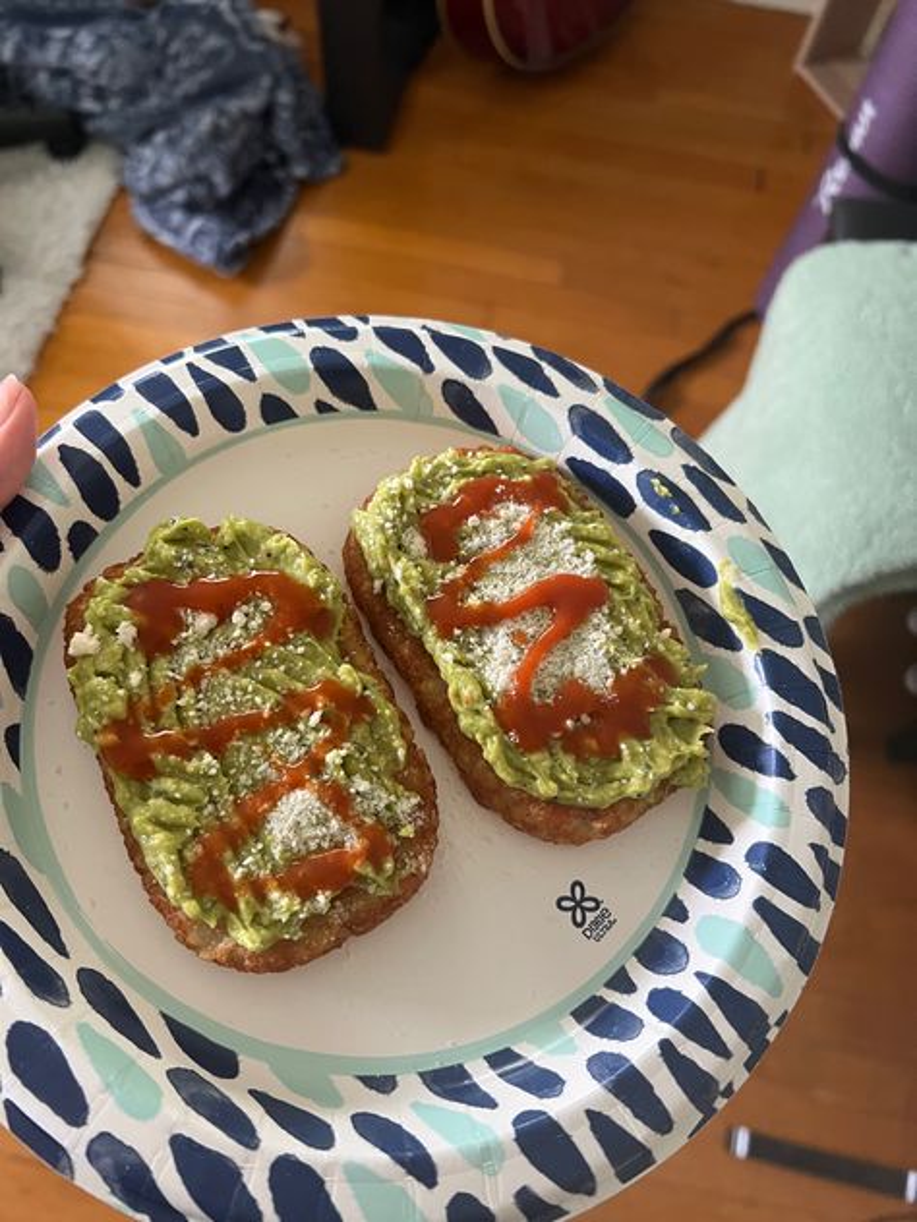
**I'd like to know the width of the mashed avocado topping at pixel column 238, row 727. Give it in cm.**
6.5 cm

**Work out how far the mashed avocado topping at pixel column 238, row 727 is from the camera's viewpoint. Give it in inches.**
16.5 in

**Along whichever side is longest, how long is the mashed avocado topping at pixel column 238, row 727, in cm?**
9.7 cm

